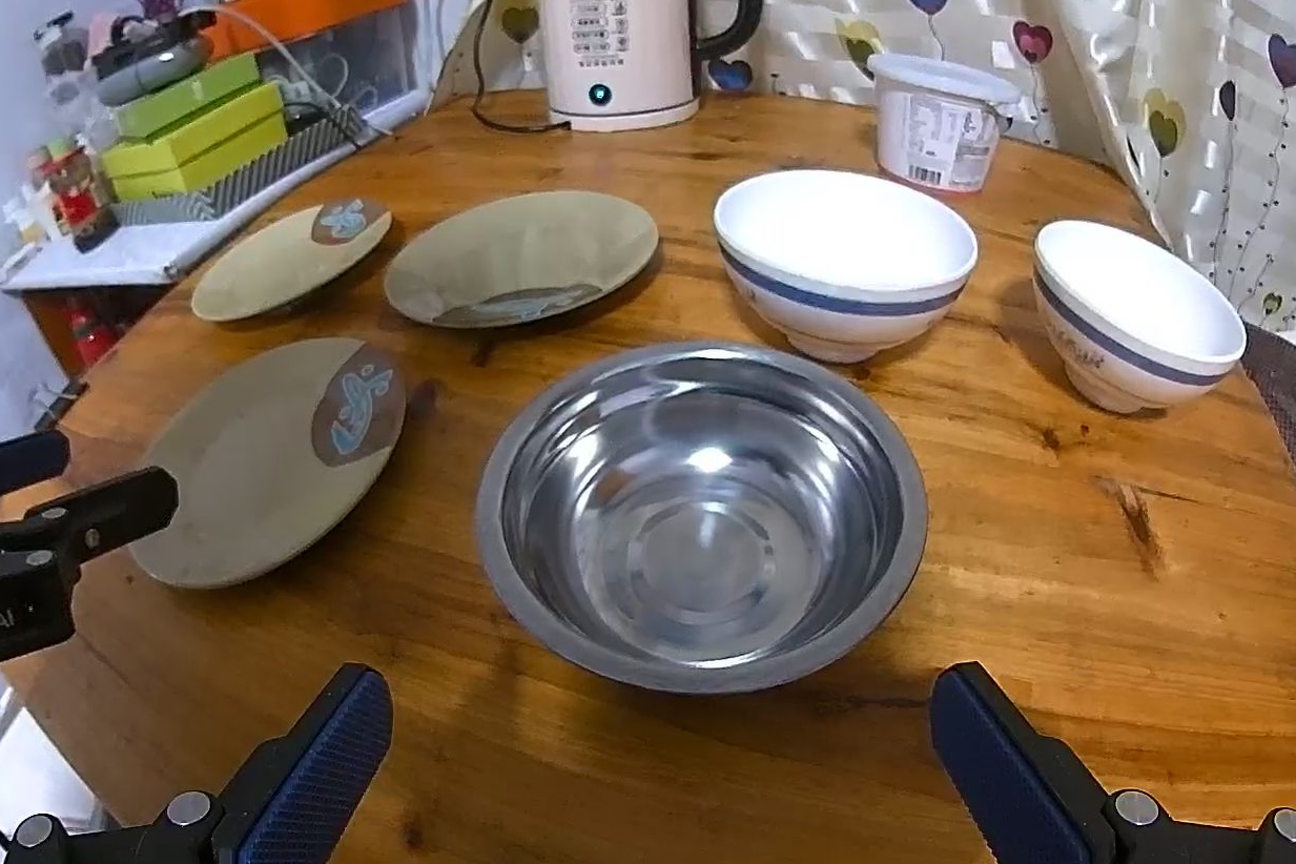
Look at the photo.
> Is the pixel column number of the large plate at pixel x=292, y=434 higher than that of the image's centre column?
no
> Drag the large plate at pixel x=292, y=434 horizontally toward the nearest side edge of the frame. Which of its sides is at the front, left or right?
left
